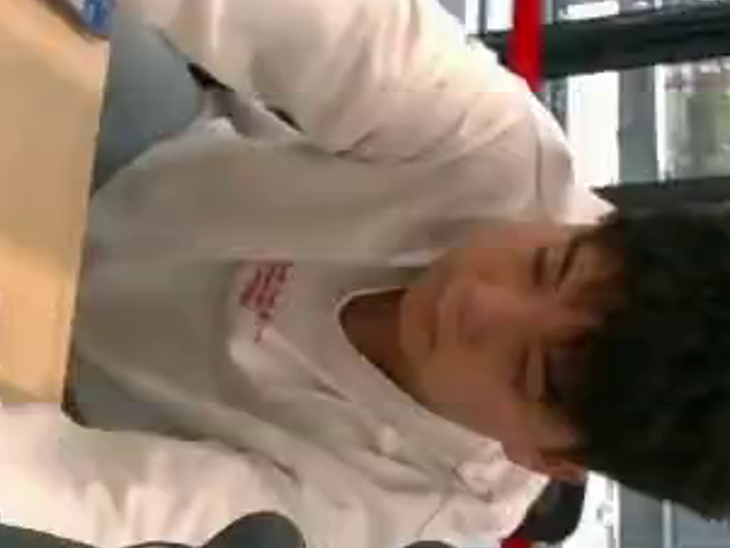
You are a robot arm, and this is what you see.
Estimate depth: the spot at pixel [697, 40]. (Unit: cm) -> 415.4 centimeters
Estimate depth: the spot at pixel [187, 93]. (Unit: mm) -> 1228 millimeters
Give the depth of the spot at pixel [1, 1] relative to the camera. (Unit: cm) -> 74.0 centimeters
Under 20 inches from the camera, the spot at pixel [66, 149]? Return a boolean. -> false
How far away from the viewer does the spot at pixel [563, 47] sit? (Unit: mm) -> 4308 millimeters
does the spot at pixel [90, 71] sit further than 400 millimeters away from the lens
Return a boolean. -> true
